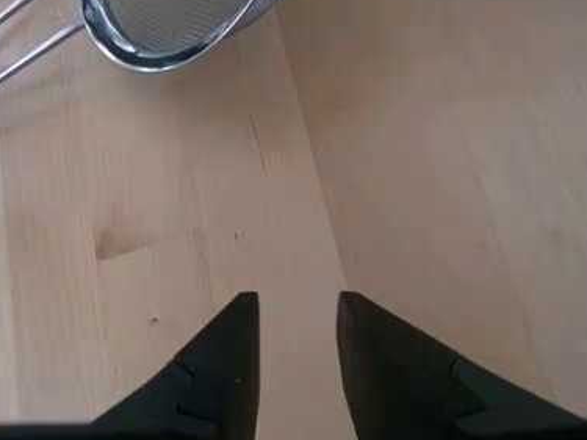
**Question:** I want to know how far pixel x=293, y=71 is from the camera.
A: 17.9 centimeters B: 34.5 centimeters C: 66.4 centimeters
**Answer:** A: 17.9 centimeters

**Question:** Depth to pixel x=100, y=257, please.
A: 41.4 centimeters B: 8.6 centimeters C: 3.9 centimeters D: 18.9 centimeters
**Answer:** D: 18.9 centimeters

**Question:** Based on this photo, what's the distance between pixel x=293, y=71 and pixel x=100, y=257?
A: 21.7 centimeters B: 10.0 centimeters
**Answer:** B: 10.0 centimeters

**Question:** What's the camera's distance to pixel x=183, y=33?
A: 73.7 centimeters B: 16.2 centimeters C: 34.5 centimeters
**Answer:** B: 16.2 centimeters

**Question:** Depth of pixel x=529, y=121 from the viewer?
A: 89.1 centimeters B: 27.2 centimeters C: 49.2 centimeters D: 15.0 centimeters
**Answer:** D: 15.0 centimeters

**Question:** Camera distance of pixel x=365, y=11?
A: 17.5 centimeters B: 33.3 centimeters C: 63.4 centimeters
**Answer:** A: 17.5 centimeters

